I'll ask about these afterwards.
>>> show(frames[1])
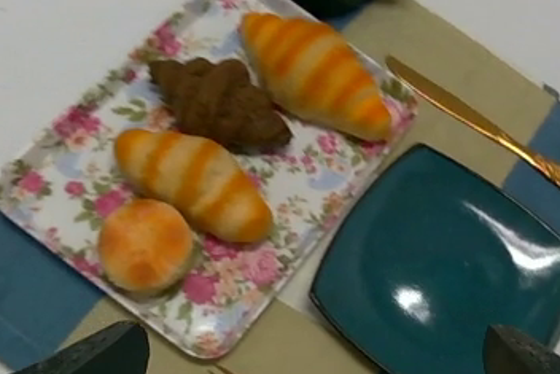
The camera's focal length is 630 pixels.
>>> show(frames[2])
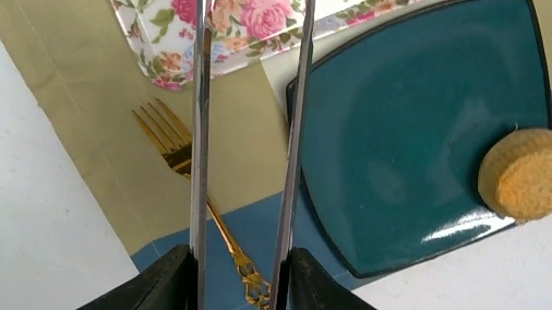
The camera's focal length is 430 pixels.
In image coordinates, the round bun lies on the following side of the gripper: right.
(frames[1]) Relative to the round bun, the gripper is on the right.
